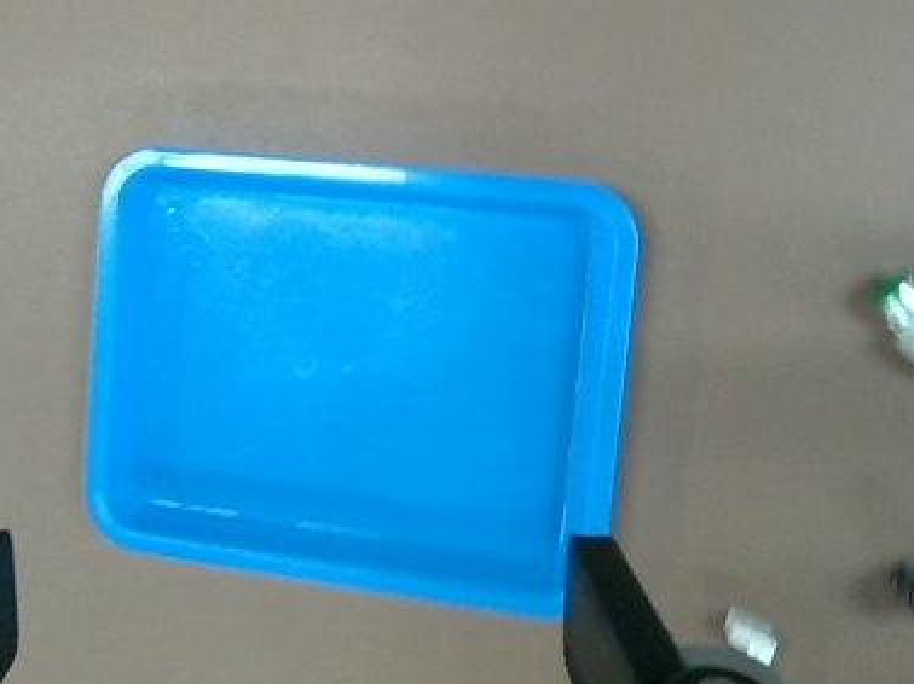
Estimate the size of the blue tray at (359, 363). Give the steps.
True size ≈ 32.9 cm
Edge pixels: (94, 352), (621, 405)
Apparent size = √((621 - 94)² + (405 - 352)²) = 530 px
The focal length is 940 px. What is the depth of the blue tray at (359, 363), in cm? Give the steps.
Distance from the camera = focal length × true size / apparent size = 940 × 32.9 / 530 = 58.4 cm
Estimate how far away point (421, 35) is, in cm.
58.0
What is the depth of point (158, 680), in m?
0.64
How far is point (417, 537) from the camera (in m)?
0.60
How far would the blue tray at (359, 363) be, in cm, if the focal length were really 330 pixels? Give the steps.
Distance from the camera = focal length × true size / apparent size = 330 × 32.9 / 530 = 20.5 cm
